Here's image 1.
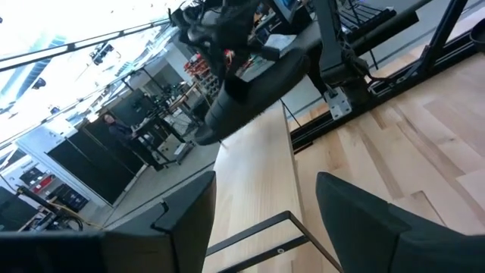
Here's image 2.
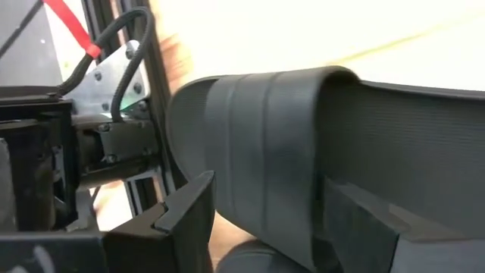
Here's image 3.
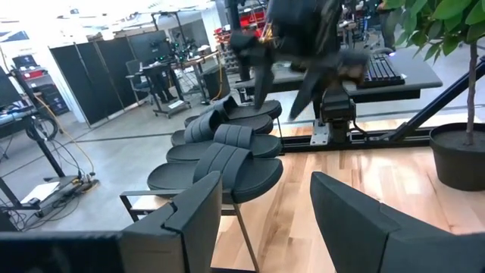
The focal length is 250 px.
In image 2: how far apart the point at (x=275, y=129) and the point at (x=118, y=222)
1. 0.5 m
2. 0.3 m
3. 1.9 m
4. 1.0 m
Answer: 2. 0.3 m
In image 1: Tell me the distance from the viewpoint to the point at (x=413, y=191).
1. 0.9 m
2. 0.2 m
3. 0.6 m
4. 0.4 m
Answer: 4. 0.4 m
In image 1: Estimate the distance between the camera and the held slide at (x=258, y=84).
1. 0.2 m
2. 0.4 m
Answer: 2. 0.4 m
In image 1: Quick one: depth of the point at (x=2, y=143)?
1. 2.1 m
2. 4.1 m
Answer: 2. 4.1 m
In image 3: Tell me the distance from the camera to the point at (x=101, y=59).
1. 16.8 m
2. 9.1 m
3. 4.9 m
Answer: 3. 4.9 m
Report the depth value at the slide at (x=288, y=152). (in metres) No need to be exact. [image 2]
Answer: 0.1 m.
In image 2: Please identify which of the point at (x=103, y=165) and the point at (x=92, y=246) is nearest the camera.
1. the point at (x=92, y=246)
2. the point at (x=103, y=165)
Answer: 1. the point at (x=92, y=246)
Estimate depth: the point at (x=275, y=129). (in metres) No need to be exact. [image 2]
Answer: 0.1 m.
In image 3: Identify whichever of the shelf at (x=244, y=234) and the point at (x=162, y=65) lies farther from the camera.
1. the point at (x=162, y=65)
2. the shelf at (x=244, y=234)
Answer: 1. the point at (x=162, y=65)
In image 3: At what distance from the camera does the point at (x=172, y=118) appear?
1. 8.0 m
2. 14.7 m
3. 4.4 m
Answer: 3. 4.4 m
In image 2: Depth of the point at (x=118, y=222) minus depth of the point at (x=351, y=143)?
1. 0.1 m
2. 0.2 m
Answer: 2. 0.2 m
